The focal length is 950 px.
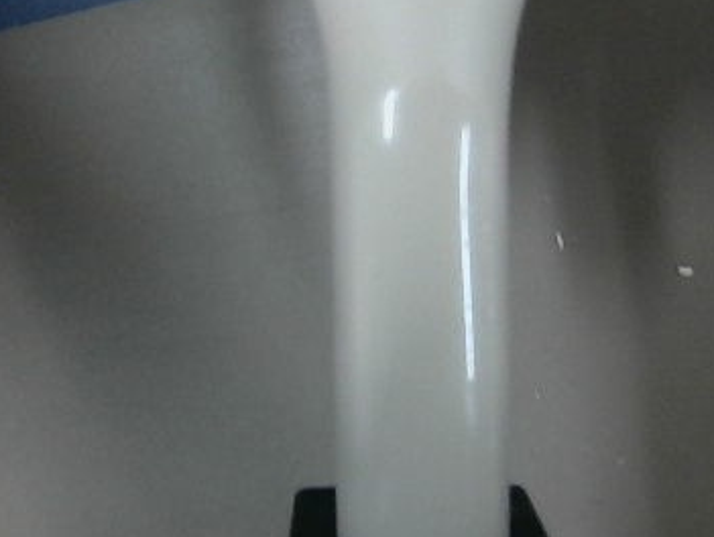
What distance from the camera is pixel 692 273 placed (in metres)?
0.24

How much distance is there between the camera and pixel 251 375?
0.28 meters

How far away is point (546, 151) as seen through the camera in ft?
0.76

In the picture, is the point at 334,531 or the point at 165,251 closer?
the point at 334,531

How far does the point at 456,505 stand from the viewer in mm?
121

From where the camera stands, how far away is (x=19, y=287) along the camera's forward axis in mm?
272

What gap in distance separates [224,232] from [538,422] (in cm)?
10.2

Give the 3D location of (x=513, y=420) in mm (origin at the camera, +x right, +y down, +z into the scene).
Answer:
(44, 43, 271)

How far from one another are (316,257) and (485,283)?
141mm

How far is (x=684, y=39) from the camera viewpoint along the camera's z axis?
216mm

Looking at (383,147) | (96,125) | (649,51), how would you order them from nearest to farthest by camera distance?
(383,147)
(649,51)
(96,125)

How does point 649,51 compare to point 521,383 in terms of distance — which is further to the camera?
point 521,383

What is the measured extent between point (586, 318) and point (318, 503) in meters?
0.12

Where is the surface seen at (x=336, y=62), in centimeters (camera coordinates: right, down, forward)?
(-0.3, -2.6, 11.6)

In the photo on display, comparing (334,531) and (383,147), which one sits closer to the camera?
(383,147)

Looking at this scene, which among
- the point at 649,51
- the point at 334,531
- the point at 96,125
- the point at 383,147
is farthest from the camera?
the point at 96,125

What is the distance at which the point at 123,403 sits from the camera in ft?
0.94

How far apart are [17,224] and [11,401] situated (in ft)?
0.20

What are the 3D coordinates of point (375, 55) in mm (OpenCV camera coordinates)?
(2, -25, 112)

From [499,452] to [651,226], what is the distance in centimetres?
13.2

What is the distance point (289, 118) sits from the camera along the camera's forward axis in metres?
0.24

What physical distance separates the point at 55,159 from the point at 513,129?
12.1 cm

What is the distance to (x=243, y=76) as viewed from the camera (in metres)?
0.23
